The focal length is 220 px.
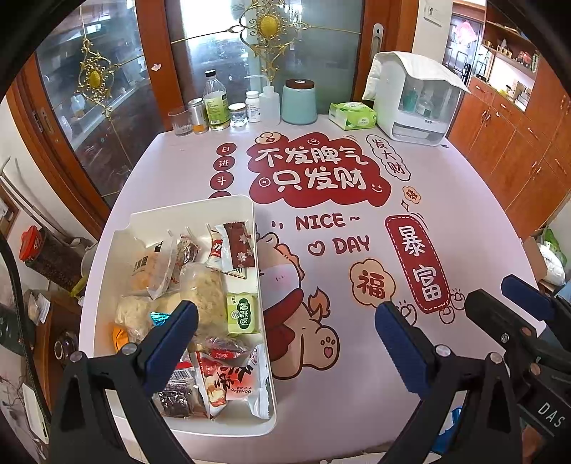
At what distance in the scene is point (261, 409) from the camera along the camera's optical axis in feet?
0.643

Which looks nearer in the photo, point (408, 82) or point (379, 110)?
point (408, 82)

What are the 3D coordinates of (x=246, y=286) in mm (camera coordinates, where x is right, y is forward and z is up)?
(-59, 332, -69)

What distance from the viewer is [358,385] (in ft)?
0.821

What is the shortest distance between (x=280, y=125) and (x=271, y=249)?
17.76 inches

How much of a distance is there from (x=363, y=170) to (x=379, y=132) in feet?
0.828

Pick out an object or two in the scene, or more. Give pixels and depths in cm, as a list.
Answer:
- desk (445,213): 42.5 cm
- dark red wrapper (239,246): 33.7 cm
- small green packet (242,313): 29.2 cm

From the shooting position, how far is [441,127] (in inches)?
20.18

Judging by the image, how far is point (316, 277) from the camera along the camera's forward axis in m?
0.345

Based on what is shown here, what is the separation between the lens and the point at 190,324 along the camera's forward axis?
97mm

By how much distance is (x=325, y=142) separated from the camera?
0.563 m

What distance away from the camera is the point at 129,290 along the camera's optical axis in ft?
0.933

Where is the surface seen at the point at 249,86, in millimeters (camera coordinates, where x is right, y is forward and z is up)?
(-114, 584, 513)

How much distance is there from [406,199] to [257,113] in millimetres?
501

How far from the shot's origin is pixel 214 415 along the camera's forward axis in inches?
8.05

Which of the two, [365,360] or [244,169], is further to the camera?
[244,169]

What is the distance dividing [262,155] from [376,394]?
0.557 m

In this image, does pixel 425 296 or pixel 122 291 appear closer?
pixel 122 291
